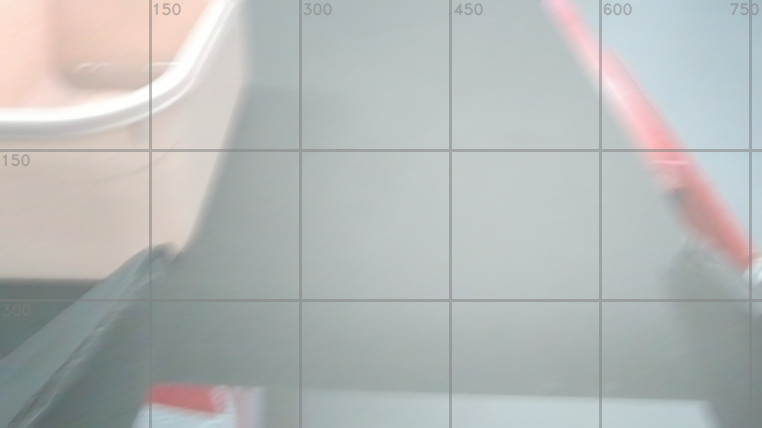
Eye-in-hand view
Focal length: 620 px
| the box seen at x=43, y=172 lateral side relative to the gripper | left |
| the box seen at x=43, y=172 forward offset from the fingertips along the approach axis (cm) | 18 |
